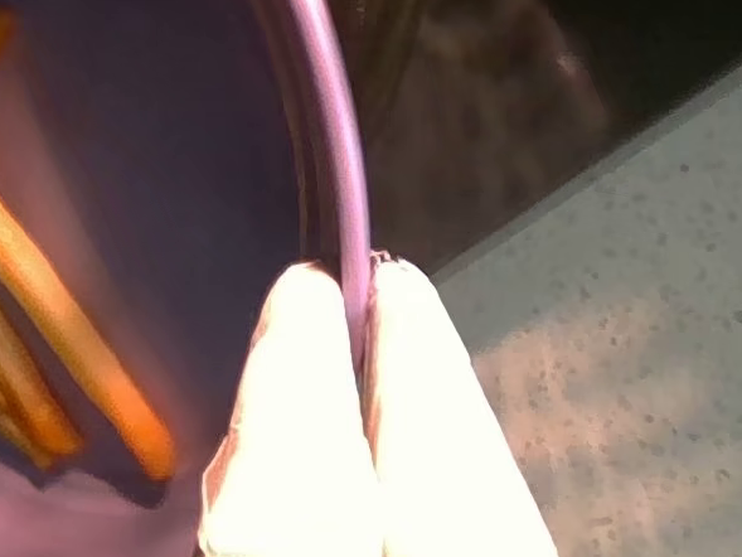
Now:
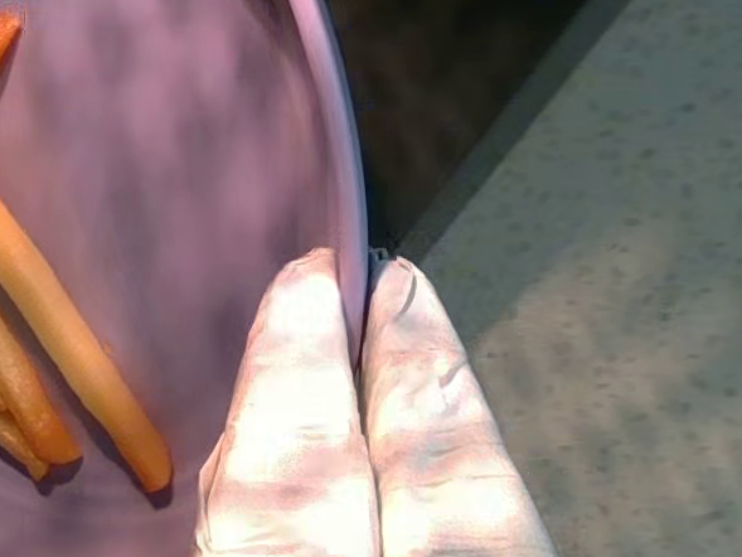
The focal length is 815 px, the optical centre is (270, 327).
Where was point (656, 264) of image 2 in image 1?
[620, 295]
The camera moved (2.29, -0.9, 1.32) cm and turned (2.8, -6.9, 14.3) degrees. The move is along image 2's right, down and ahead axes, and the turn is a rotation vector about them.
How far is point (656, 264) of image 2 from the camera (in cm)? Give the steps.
In image 1: (620, 295)
Lens distortion: small
With the camera's turn undone = (620, 295) rotated by (-2.8, 6.9, -14.3) degrees = (725, 231)
Parallax in x = 725 - 656 = 69 px
Pixels from centre = 725 - 270 = 455 px
Depth = (focal length * move right - pixels from centre * move ahead) / parallax = (815 * 2.29 - 455 * 1.32) / 69 = (1866.35 - 600.6) / 69 = 1265.75 / 69 = 18.3 cm
